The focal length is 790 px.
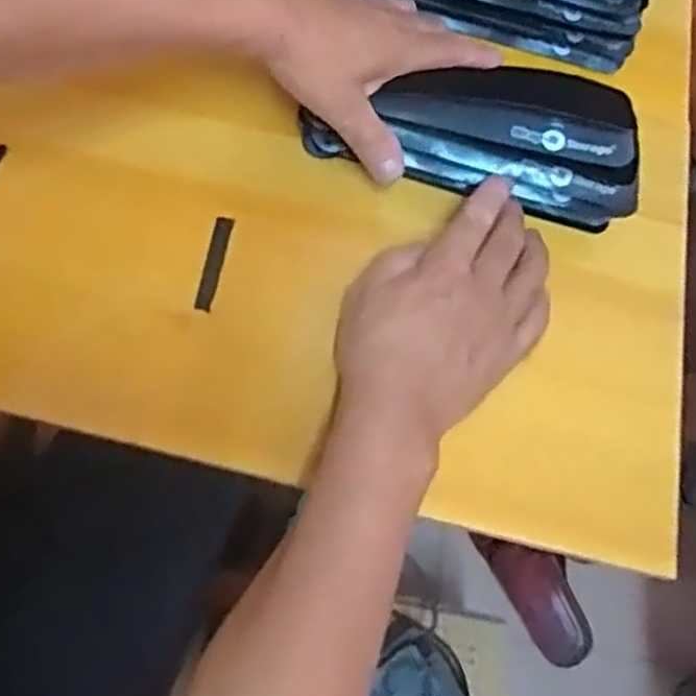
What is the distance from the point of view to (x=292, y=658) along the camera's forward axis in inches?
13.92

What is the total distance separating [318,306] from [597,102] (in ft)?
0.722

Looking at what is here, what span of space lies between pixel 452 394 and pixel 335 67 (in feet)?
0.622

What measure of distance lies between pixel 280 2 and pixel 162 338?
0.659ft

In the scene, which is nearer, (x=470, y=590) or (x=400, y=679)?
(x=400, y=679)

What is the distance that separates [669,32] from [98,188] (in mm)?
421

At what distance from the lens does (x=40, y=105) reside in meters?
0.484

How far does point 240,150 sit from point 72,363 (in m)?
0.169

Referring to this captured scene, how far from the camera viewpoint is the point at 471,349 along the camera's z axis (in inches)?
17.20

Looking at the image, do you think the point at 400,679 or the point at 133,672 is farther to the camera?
the point at 400,679

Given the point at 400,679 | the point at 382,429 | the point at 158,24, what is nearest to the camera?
the point at 158,24

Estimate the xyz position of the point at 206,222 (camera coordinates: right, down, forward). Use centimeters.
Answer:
(-8.8, -7.9, 47.9)

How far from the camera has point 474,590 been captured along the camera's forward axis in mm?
873

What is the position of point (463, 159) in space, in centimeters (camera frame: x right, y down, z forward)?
(7.1, -11.6, 47.1)

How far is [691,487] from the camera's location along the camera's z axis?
3.214 ft

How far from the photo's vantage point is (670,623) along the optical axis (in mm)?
953

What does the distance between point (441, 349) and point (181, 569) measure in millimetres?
206

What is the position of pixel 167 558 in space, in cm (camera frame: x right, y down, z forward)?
(-10.8, 12.2, 48.7)

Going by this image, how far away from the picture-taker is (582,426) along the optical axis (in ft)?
1.599

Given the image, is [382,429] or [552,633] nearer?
[382,429]

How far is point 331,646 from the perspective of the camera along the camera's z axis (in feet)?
1.165

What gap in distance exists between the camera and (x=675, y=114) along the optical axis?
539 millimetres

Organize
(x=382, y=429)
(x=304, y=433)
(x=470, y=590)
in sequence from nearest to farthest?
(x=382, y=429), (x=304, y=433), (x=470, y=590)
